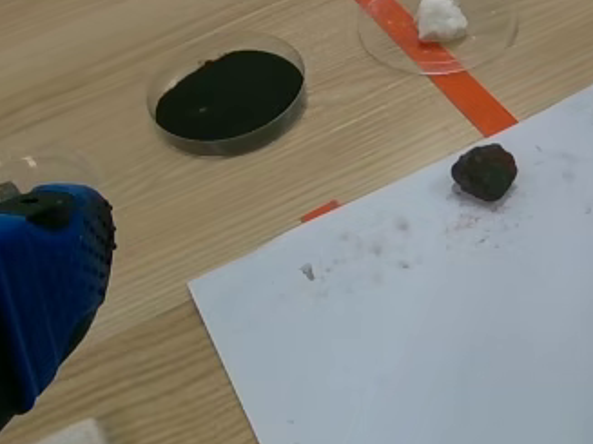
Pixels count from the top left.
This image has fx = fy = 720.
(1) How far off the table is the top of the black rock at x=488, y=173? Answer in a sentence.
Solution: Measured up from the table, the highest point of the black rock at x=488, y=173 is at 1.8 cm.
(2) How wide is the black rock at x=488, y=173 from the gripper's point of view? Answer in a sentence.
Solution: The real width of the black rock at x=488, y=173 is roughly 2.7 cm.
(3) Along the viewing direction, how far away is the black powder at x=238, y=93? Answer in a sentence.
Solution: The camera's distance to the black powder at x=238, y=93 comes out to 39.9 cm.
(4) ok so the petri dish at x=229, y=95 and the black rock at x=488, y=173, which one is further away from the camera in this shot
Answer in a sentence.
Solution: Checking the petri dish at x=229, y=95 against the black rock at x=488, y=173, the farther from the camera turns out to be the petri dish.
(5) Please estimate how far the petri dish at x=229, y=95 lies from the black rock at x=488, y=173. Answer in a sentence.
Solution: The distance separating the petri dish at x=229, y=95 and the black rock at x=488, y=173 is roughly 15.6 cm.
